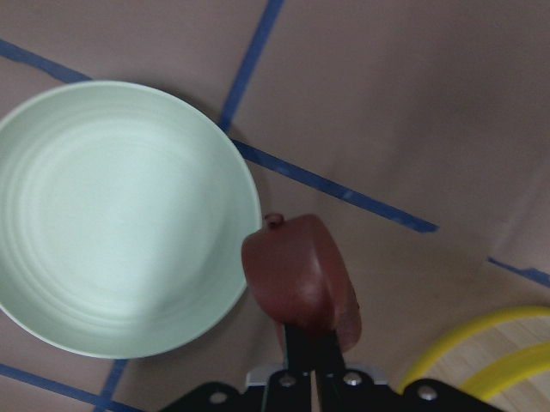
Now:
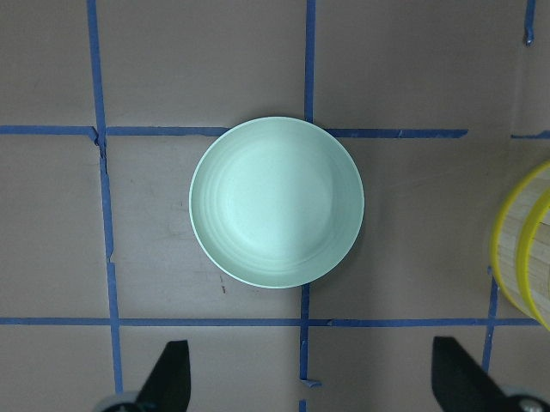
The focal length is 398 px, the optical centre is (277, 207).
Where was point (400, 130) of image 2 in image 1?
[349, 191]
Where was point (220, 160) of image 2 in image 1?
[56, 123]
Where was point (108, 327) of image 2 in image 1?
out of view
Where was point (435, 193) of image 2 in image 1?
[359, 294]
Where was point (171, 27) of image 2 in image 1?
out of view
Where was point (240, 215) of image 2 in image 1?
[63, 219]
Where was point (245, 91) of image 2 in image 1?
[140, 33]
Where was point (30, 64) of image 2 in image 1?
out of view
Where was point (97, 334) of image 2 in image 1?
out of view
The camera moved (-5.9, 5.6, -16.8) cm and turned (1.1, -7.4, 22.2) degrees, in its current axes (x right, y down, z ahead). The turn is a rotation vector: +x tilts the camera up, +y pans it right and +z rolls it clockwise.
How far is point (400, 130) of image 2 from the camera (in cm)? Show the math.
In image 1: (349, 191)
Lens distortion: small
Corrected for the turn = (349, 191) rotated by (-1.1, 7.4, -22.2) degrees = (392, 161)
Disparity in y = 161 − 130 = 31 px
Pixels from centre = 161 − 207 = -46 px
Depth = (focal length × move down − pixels from centre × move ahead) ÷ disparity = (398 × 5.6 − (-46) × (-16.8)) ÷ 31 = (2228.8 − 772.8) ÷ 31 = 1456 ÷ 31 = 47.0 cm
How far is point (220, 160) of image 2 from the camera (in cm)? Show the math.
In image 1: (56, 123)
Lens distortion: small
Corrected for the turn = (56, 123) rotated by (-1.1, 7.4, -22.2) degrees = (106, 210)
Disparity in x = 106 − 220 = -114 px
Pixels from centre = 106 − 277 = -171 px
Depth = (focal length × move right − pixels from centre × move ahead) ÷ disparity = (398 × (-5.9) − (-171) × (-16.8)) ÷ (-114) = (-2348.2 − 2872.8) ÷ (-114) = -5221 ÷ (-114) = 45.8 cm
